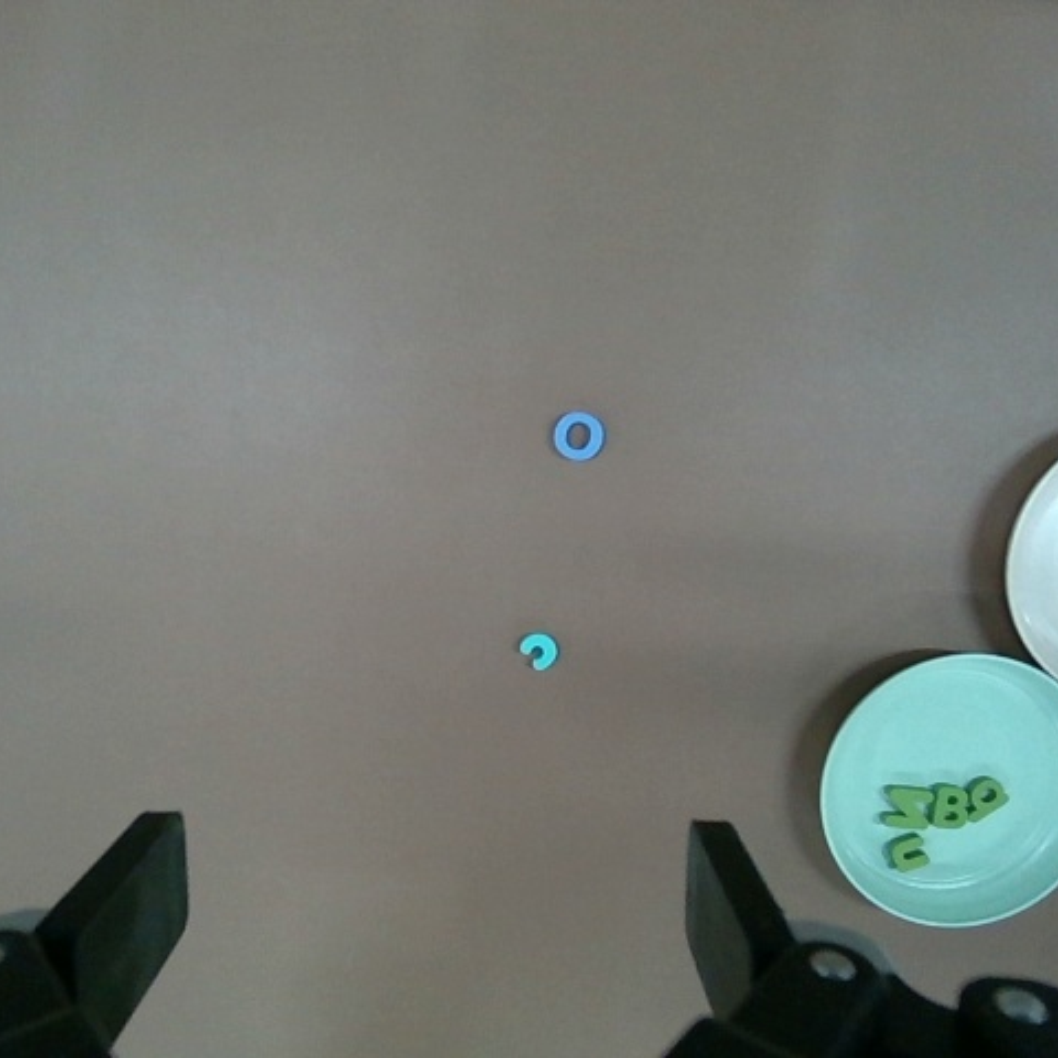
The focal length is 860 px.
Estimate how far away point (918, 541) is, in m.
0.596
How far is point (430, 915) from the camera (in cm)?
62.4
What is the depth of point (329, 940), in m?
0.626
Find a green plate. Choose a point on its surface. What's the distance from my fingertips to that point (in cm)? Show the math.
Where the fingertips would meet: at (438, 861), depth: about 16.4 cm
Green plate: at (953, 721), depth: about 60.6 cm
Ahead = object depth - fingertip depth = 60.6 - 16.4 = 44.2 cm
Right of the fingertips: about 34.0 cm
Down from the fingertips: about 6.9 cm
Distance = sqrt(ahead^2 + right^2 + down^2) = sqrt(44.2^2 + 34.0^2 + 6.9^2) = 56.2 cm
